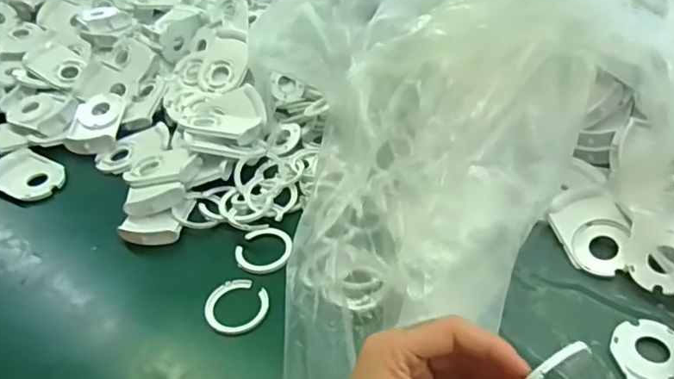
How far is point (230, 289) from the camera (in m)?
0.47
